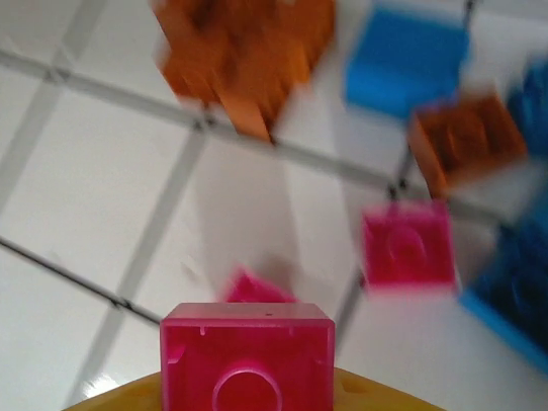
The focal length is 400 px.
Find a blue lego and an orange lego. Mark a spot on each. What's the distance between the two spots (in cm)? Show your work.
Blue lego: at (405, 63), depth ≈ 15.5 cm
Orange lego: at (462, 142), depth ≈ 15.7 cm
Difference across the image ≈ 3.8 cm
Depth difference = 15.7 − 15.5 = 0.2 cm
Distance = √(difference across the image² + depth difference²) = √(3.8² + 0.2²) = 3.8 cm
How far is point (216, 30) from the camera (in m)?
0.185
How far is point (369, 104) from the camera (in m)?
0.179
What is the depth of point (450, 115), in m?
0.158
